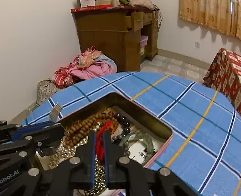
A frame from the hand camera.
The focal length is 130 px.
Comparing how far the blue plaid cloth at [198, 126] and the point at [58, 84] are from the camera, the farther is the point at [58, 84].
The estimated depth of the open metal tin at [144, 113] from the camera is 22.8 cm.
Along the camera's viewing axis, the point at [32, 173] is 5.4 cm out.
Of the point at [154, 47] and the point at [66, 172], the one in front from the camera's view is the point at [66, 172].
